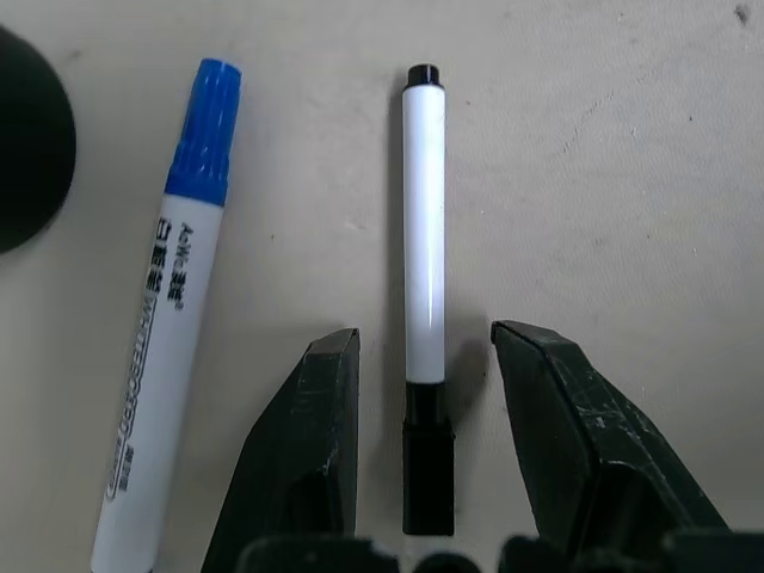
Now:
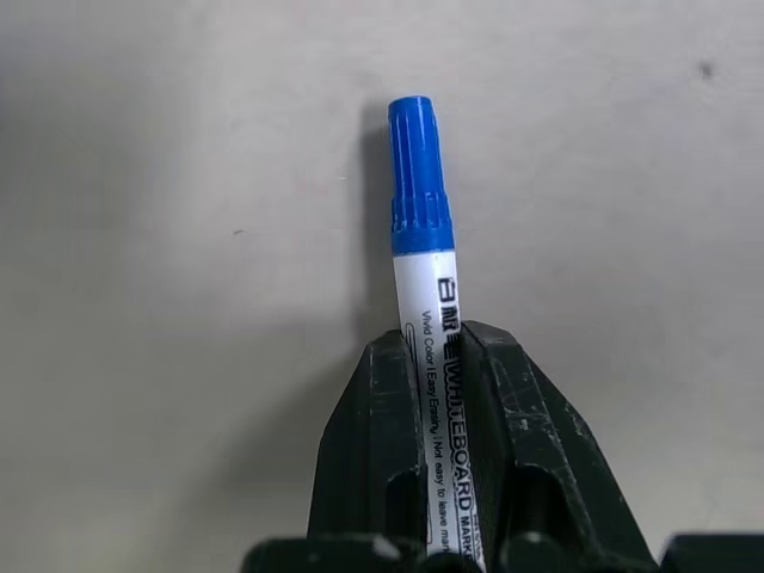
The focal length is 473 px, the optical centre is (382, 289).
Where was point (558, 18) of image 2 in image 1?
[555, 37]
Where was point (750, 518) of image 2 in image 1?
out of view
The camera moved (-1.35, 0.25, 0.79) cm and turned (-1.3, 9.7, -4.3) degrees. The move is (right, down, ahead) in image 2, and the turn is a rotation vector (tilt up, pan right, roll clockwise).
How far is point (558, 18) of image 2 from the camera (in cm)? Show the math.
Same point in image 1: (555, 37)
Lens distortion: small
Corrected for the turn = (555, 37) rotated by (1.3, -9.7, 4.3) degrees = (488, 46)
Disparity in x = 488 - 558 = -70 px
Pixels from centre = 488 - 382 = 106 px
Depth = (focal length · move right - pixels from centre · move ahead) / disparity = (473 · (-1.35) - 106 · 0.79) / (-70) = (-638.55 - 83.74) / (-70) = -722.29 / (-70) = 10.3 cm
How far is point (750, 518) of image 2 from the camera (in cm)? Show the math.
Same point in image 1: out of view, so can't triangulate
Depth ≈ 12.1 cm
